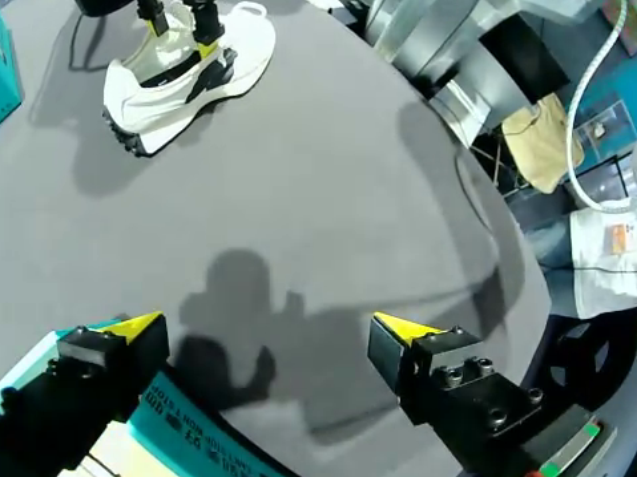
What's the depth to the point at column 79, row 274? Estimated at 0.24 meters.
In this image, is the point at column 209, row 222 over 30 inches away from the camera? No.
